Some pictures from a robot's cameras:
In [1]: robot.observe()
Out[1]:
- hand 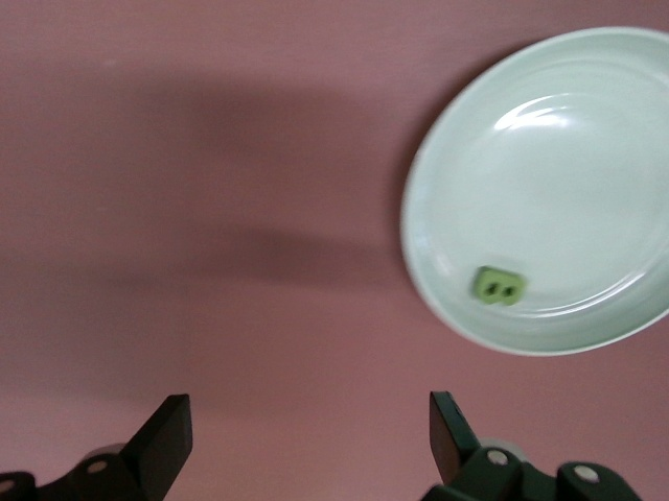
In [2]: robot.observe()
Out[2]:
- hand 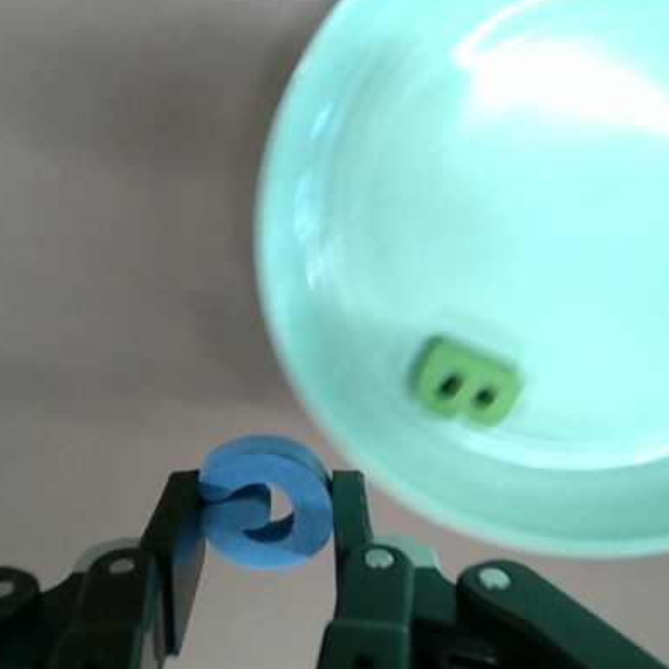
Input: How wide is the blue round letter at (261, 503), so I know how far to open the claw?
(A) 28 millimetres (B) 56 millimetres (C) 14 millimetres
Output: A
